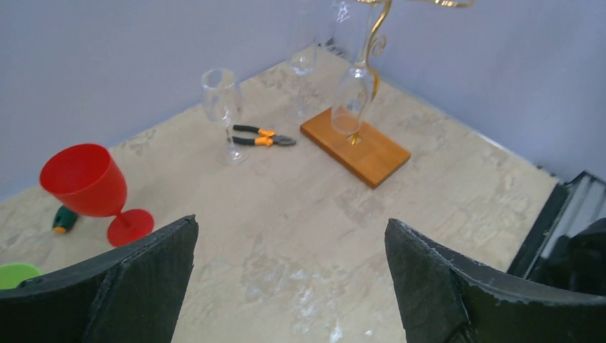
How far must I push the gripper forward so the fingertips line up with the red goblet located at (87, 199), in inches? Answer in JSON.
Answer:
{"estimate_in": 6.0}
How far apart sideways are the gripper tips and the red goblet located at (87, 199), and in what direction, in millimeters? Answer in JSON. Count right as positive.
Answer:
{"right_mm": -270}
